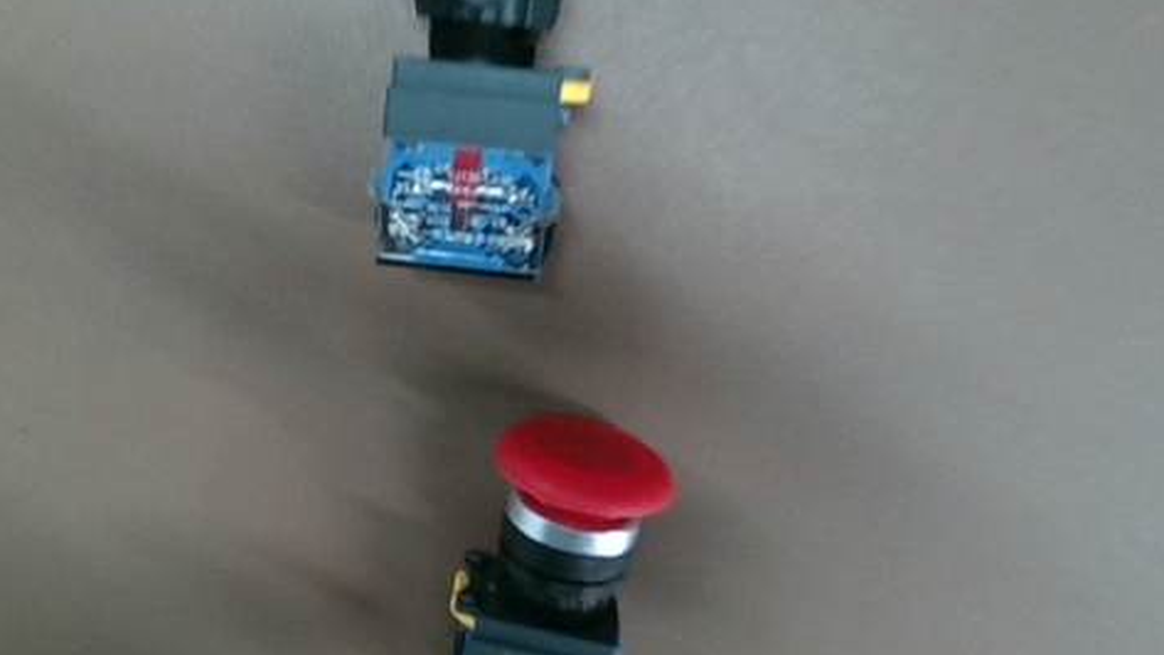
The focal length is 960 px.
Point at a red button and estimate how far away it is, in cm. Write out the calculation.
Location: (582, 474)
Opposite edges: (504, 434), (659, 511)
Span in the image = √((659 - 504)² + (511 - 434)²) = 173 px
Physical span ≈ 3.5 cm
Distance from the camera = focal length · physical span / span in the image = 960 · 3.5 / 173 = 19.4 cm
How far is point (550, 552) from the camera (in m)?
0.196
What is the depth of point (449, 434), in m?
0.223
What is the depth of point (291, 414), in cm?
22.4
